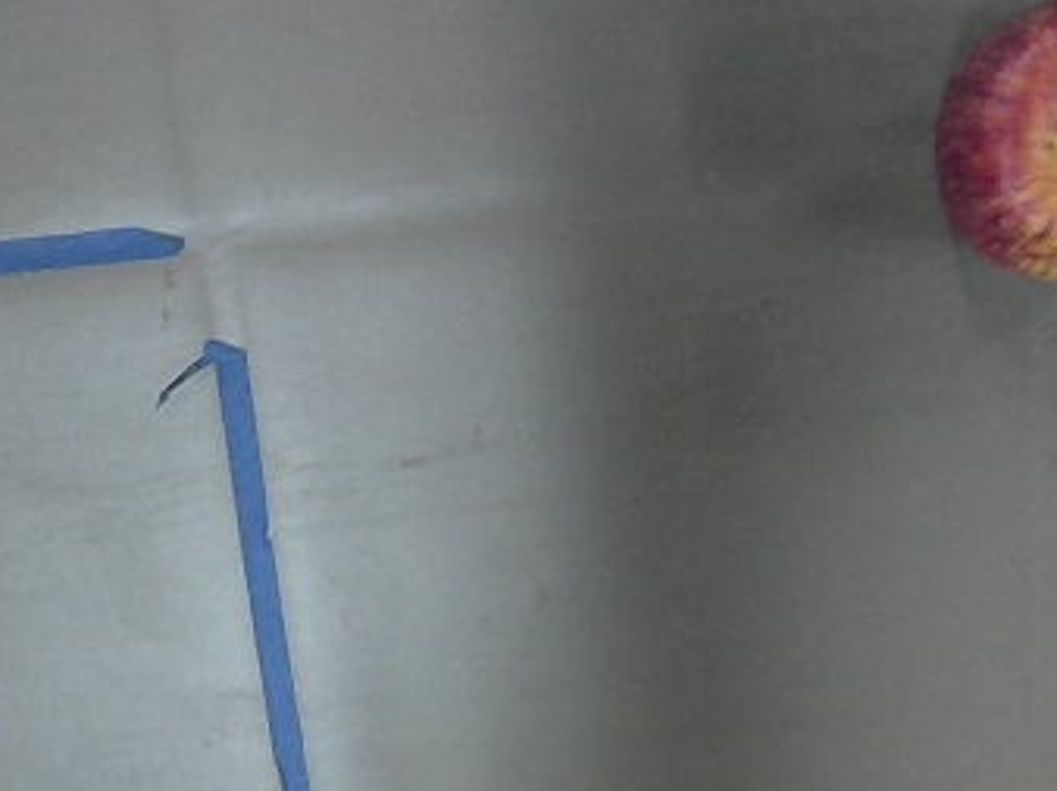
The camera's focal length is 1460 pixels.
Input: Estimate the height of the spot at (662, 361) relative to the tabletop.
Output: 0 mm
